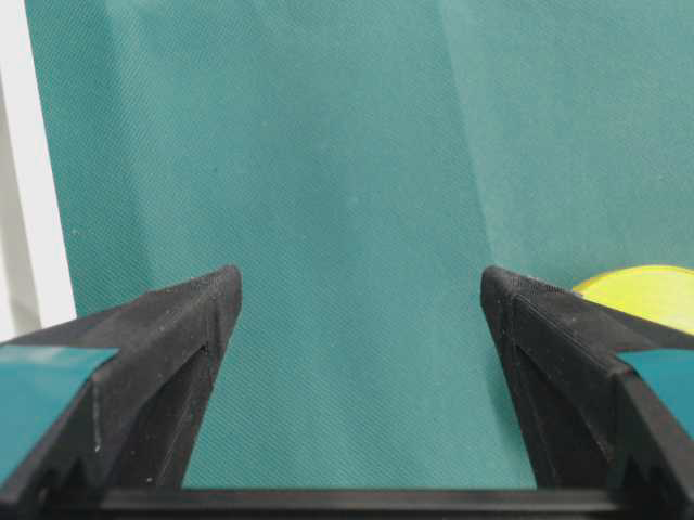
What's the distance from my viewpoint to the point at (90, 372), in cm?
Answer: 9.7 cm.
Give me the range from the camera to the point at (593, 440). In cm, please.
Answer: 12.6 cm.
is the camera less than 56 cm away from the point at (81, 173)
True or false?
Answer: True.
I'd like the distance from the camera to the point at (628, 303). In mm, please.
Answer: 217 mm.
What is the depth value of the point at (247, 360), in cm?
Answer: 24.0 cm.
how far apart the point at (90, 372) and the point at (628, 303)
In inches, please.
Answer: 6.9 in.
